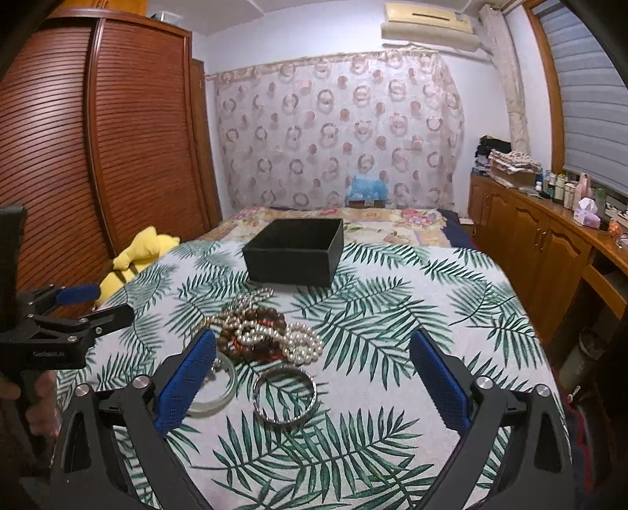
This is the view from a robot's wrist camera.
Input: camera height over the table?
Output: 0.197 metres
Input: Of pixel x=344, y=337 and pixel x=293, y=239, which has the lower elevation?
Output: pixel x=344, y=337
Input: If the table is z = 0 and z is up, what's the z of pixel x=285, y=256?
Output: 0.049 metres
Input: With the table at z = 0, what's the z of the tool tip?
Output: 0.101 metres
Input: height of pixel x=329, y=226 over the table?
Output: 0.043 metres
